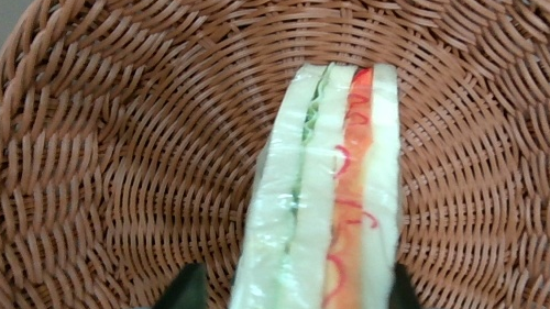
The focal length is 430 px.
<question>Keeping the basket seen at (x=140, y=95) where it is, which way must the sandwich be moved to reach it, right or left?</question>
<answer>Left.</answer>
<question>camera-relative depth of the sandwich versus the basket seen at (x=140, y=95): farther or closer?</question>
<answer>Closer.</answer>
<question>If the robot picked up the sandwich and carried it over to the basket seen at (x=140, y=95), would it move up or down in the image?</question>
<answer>Up.</answer>
